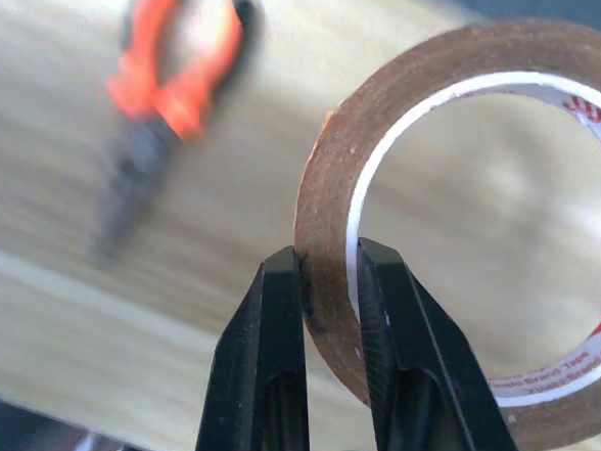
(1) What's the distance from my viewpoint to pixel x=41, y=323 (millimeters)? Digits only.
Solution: 179
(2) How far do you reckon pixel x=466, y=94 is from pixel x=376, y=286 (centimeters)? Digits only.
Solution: 5.5
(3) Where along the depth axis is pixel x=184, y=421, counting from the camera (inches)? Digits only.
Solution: 7.5
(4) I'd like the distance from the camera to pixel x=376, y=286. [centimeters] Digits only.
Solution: 8.1
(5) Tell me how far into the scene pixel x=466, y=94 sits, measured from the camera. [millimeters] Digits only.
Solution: 100
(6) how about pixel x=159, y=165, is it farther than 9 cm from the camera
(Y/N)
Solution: Y.
